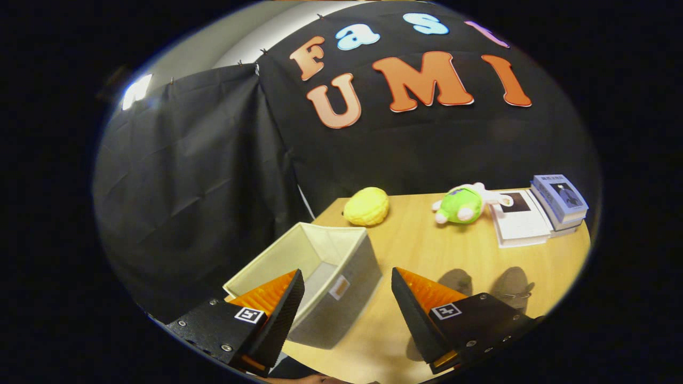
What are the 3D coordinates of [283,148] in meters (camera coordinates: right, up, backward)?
(-0.401, 0.369, -1.024)

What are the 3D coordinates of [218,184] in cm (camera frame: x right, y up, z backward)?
(-67.6, 8.9, -74.3)

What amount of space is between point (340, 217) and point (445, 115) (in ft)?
2.135

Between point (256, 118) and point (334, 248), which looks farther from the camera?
point (256, 118)

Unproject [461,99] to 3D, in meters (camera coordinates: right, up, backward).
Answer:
(0.443, 0.439, -0.452)

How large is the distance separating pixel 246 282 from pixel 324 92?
0.963 metres

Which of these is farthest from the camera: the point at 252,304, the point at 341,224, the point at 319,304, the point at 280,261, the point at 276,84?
the point at 276,84

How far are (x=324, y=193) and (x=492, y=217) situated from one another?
0.911 meters

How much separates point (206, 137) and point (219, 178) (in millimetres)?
303

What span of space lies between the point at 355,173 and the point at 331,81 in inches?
23.03

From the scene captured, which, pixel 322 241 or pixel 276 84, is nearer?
pixel 322 241

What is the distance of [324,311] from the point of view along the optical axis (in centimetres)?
20.5

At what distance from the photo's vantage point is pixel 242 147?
2.777ft

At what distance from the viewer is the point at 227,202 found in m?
0.767

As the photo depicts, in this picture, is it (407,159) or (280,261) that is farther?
(407,159)

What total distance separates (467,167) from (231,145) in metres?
1.183

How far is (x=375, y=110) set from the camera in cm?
67.7

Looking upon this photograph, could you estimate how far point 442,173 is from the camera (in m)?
0.662

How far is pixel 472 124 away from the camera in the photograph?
0.485m

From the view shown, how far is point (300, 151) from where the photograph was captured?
103.9 centimetres

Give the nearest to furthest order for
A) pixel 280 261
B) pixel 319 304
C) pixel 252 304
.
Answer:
pixel 252 304, pixel 319 304, pixel 280 261

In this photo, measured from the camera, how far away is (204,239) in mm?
642

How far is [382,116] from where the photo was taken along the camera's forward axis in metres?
0.675
